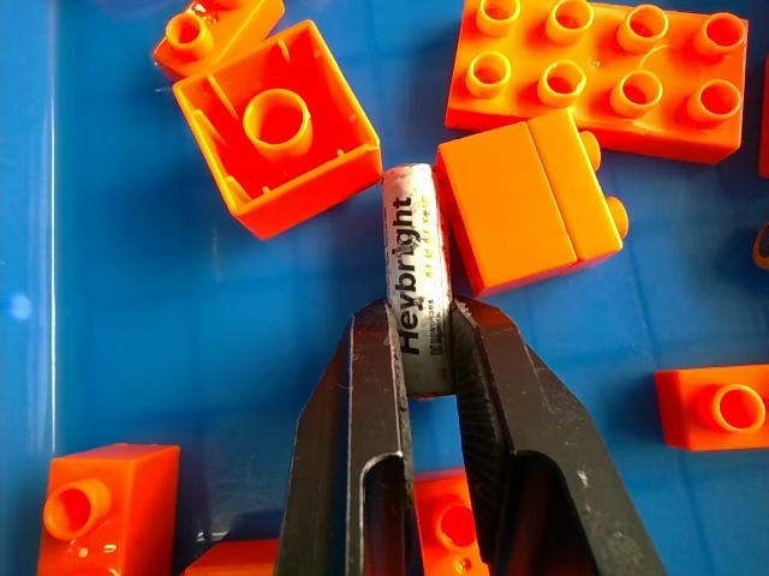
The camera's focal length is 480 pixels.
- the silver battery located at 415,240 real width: 1.2 cm.
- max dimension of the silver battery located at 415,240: 4.9 cm.
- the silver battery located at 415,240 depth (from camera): 9.5 cm.
